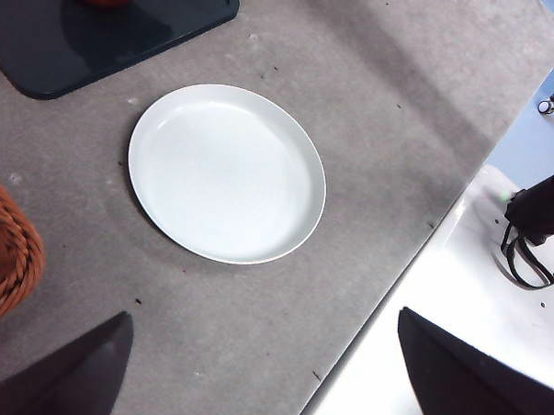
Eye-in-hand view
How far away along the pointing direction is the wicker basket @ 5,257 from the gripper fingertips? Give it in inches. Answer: around 5.1 in
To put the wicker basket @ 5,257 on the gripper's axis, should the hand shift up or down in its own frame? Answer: down
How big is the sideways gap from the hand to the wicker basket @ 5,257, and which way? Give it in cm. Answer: left: 16.2 cm
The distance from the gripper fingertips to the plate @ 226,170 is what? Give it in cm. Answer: around 28.8 cm
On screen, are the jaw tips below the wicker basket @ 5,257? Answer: yes
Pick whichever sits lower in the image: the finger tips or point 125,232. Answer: the finger tips
